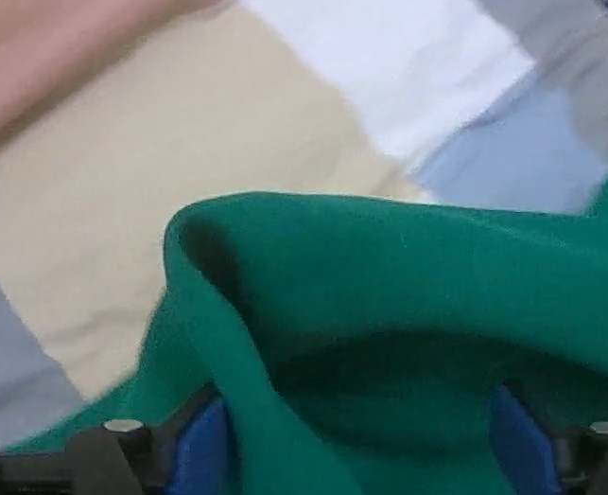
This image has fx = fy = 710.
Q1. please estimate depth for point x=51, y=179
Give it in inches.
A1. 14.0 in, roughly.

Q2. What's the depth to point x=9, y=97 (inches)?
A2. 14.0 in from the camera.

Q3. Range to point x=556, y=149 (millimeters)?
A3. It's 512 mm away.

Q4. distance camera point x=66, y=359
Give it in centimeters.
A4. Maybe 30.1 cm.

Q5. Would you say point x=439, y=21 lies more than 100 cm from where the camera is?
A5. No.

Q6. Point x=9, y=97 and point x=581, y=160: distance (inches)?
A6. approx 16.0 in

